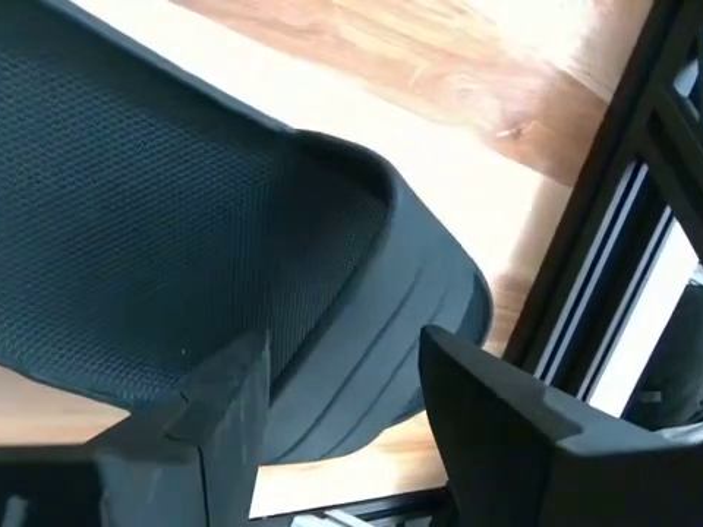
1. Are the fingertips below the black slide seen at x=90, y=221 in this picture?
Yes.
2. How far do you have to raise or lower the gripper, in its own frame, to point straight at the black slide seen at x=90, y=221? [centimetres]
Up: 2.3 cm.
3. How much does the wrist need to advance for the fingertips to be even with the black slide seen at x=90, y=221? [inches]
1.0 in.
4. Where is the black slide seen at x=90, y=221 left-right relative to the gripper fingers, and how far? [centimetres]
Left: 6.7 cm.
